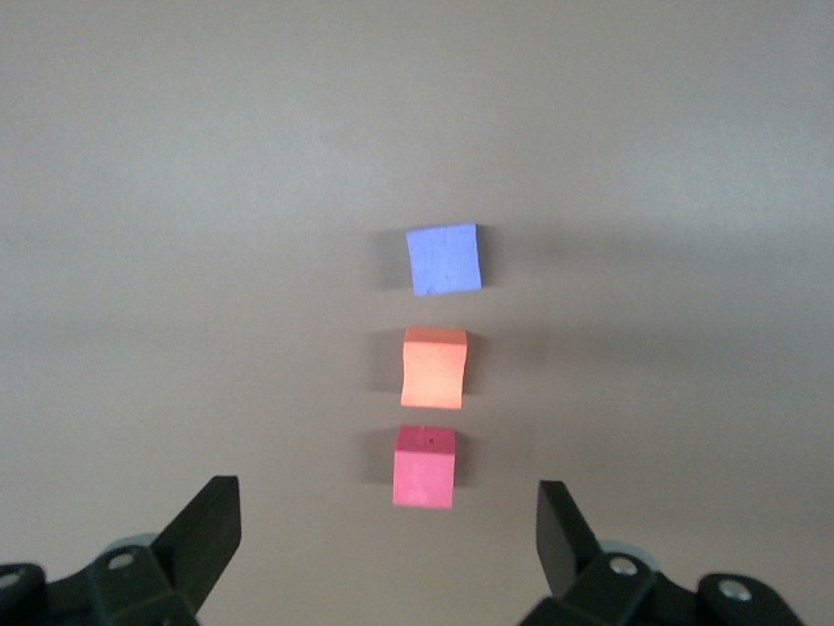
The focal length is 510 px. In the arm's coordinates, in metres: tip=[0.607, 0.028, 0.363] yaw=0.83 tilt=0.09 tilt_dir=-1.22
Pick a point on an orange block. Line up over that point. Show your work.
Orange block: at (433, 351)
Spot straight below the gripper: (426, 317)
Offset right in the picture ≈ 0.008 m
Offset up in the picture ≈ -0.022 m
Picture right, in the arm's axes = (cos(yaw), sin(yaw)) = (cos(0.83), sin(0.83)) = (0.675, 0.738)
Picture up, in the arm's axes = (-sin(yaw), cos(yaw)) = (-0.738, 0.675)
Move = offset right × picture right + offset up × picture up = 0.008 × (0.675, 0.738) + (-0.022) × (-0.738, 0.675) = (0.022, -0.009) m
New position = tip + move = (0.607, 0.028) + (0.022, -0.009) = (0.629, 0.019) m
Distance to move = √(0.022² + (-0.009)²) = 0.024 m
Lined up already (within 0.02 m)? 0.024 ≥ 0.02, so no
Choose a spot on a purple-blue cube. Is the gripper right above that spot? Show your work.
Purple-blue cube: at (441, 251)
Spot straight below the gripper: (426, 317)
Offset right in the picture ≈ 0.016 m
Offset up in the picture ≈ 0.071 m
Picture right, in the arm's axes = (cos(yaw), sin(yaw)) = (cos(0.83), sin(0.83)) = (0.675, 0.738)
Picture up, in the arm's axes = (-sin(yaw), cos(yaw)) = (-0.738, 0.675)
Move = offset right × picture right + offset up × picture up = 0.016 × (0.675, 0.738) + 0.071 × (-0.738, 0.675) = (-0.042, 0.060) m
New position = tip + move = (0.607, 0.028) + (-0.042, 0.060) = (0.565, 0.088) m
Distance to move = √((-0.042)² + 0.060²) = 0.073 m
Lined up (within 0.02 m)? 0.073 ≥ 0.02, so no
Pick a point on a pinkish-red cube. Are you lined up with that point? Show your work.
Pinkish-red cube: at (424, 457)
Spot straight below the gripper: (426, 317)
Offset right in the picture ≈ -0.002 m
Offset up in the picture ≈ -0.129 m
Picture right, in the arm's axes = (cos(yaw), sin(yaw)) = (cos(0.83), sin(0.83)) = (0.675, 0.738)
Picture up, in the arm's axes = (-sin(yaw), cos(yaw)) = (-0.738, 0.675)
Move = offset right × picture right + offset up × picture up = -0.002 × (0.675, 0.738) + (-0.129) × (-0.738, 0.675) = (0.094, -0.089) m
New position = tip + move = (0.607, 0.028) + (0.094, -0.089) = (0.701, -0.061) m
Distance to move = √(0.094² + (-0.089)²) = 0.129 m
Lined up (within 0.02 m)? 0.129 ≥ 0.02, so no
